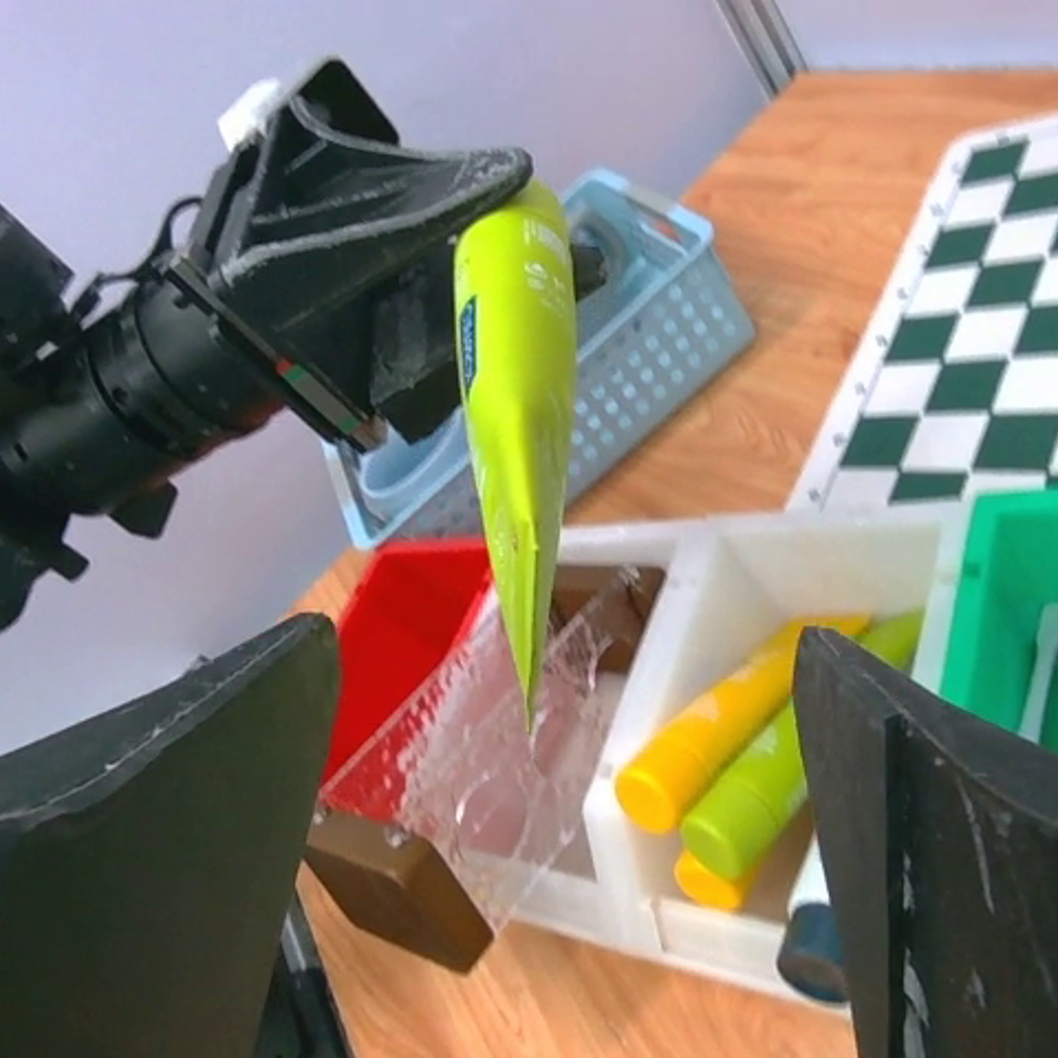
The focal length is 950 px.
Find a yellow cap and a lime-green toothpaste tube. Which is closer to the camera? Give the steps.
Yellow cap: pixel (710, 891), depth ~ 35.6 cm
Lime-green toothpaste tube: pixel (516, 303), depth ~ 19.9 cm
Comparison: 19.9 < 35.6
Answer: lime-green toothpaste tube
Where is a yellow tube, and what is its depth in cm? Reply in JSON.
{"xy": [671, 770], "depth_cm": 34.6}
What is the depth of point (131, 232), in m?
0.660
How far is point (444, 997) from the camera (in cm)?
45.2
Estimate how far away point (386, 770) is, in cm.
41.4
